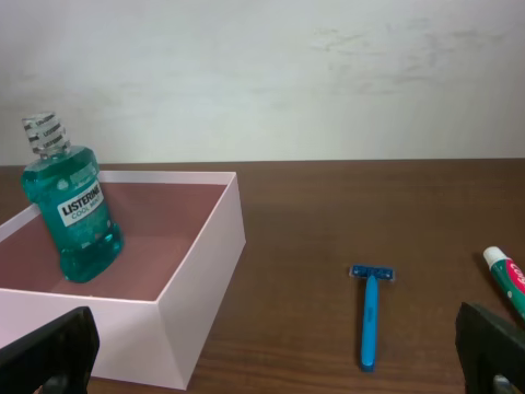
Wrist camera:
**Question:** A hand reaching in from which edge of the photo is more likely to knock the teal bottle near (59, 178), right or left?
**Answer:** left

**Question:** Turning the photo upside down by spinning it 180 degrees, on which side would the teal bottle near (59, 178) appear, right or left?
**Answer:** right

